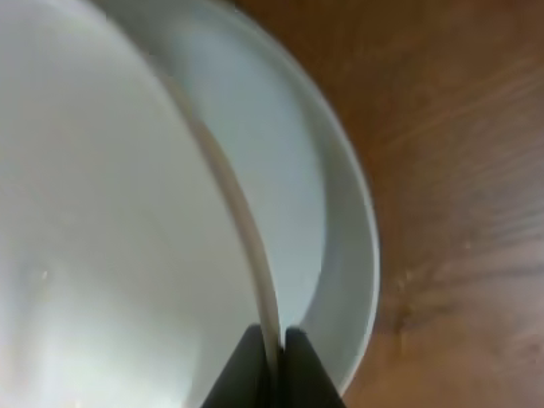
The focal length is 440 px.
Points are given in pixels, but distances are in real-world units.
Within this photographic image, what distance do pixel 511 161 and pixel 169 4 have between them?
0.426 feet

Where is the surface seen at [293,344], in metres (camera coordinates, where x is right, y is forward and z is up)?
(0.004, 0.083, -0.026)

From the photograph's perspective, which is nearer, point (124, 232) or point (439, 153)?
point (124, 232)

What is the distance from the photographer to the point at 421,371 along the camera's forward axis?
178mm

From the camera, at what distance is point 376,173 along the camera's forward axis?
0.16m

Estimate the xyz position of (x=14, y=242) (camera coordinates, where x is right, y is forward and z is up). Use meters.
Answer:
(-0.083, 0.140, -0.012)

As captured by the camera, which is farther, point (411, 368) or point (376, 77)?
point (411, 368)

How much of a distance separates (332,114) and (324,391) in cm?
10.4

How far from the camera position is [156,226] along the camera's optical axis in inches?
4.93

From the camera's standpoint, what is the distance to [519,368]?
6.70 inches

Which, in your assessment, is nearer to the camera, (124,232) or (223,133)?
(124,232)

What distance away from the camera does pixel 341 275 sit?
0.17 metres

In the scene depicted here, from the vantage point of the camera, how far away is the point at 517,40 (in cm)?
13.7

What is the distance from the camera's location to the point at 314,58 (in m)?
0.15

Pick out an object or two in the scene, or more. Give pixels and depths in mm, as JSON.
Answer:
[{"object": "top white plate", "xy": [24, 216], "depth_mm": 136}, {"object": "pale bluish plate", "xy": [327, 228], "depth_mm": 169}]

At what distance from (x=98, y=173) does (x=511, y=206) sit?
0.14 meters

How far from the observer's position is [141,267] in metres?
0.13

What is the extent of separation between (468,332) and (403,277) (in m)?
0.03
